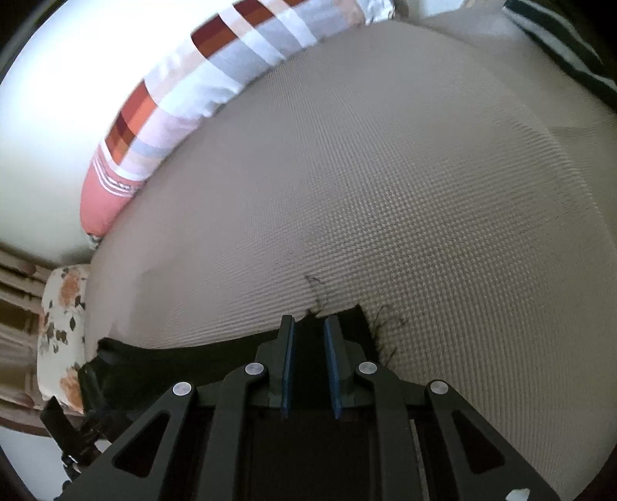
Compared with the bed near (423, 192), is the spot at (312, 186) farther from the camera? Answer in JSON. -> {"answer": true}
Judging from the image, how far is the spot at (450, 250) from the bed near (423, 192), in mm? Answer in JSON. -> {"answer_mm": 41}
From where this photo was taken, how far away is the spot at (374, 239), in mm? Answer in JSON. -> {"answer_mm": 139}
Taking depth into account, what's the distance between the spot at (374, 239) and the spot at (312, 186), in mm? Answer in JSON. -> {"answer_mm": 66}
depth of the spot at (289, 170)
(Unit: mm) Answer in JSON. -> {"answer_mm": 191}
